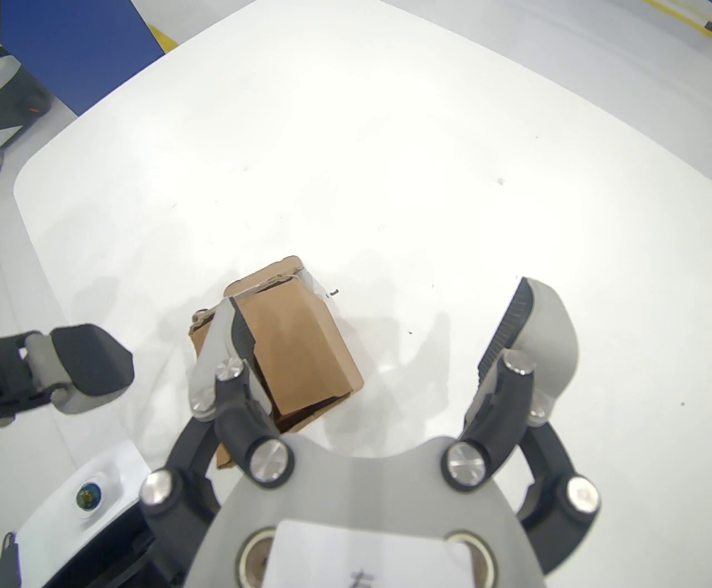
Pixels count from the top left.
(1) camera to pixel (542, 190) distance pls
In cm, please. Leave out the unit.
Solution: 27.7
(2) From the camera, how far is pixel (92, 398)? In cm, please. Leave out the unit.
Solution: 12.7
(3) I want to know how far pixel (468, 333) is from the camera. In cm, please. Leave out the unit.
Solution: 23.0
